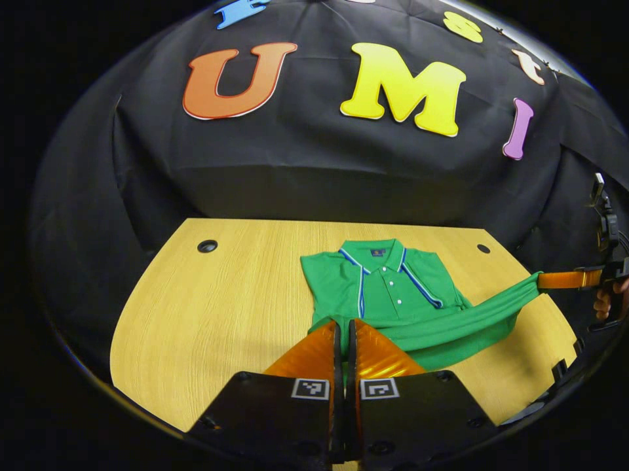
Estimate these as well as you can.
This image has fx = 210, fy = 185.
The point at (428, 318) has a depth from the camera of 30.0 centimeters.
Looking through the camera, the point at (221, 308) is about 32.0 centimeters away.
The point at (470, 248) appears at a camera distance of 50.9 centimeters.
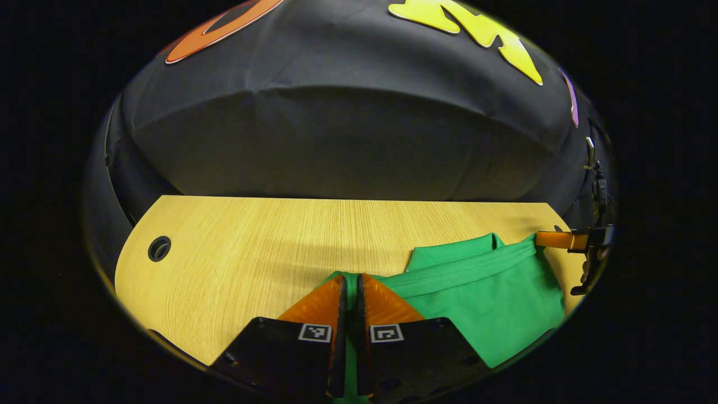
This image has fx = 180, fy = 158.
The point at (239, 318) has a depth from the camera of 9.9 centimeters.
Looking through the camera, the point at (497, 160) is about 22.8 centimeters away.
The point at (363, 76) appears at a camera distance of 14.6 centimeters.
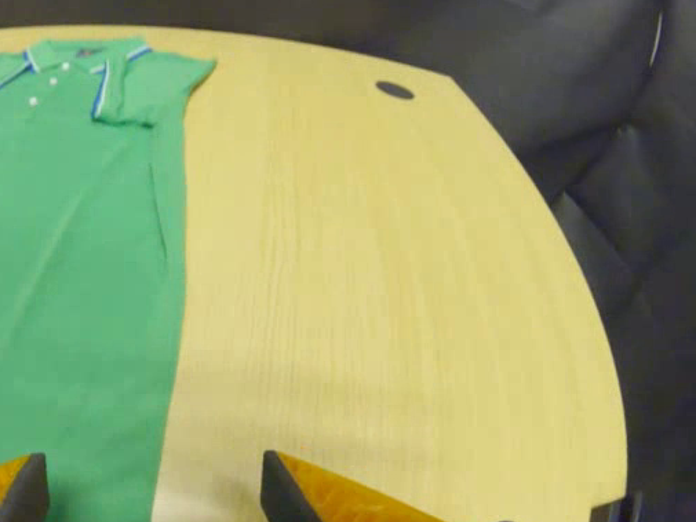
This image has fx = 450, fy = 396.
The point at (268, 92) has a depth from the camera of 48.0 centimeters.
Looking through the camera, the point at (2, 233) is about 22.4 centimeters away.
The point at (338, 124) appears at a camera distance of 46.4 centimeters.
